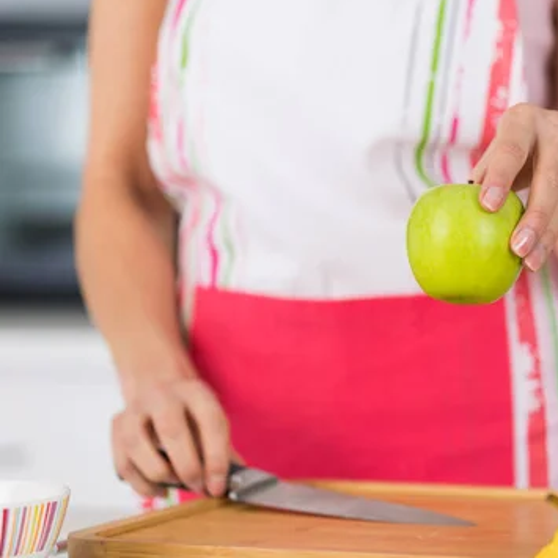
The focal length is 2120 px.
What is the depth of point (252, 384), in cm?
179.9
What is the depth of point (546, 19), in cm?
179.1
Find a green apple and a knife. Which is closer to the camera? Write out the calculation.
Green apple: at (462, 245), depth ~ 142.3 cm
Knife: at (319, 500), depth ~ 160.1 cm
Comparison: 142.3 < 160.1
Closer: green apple
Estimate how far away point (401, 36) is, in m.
1.76
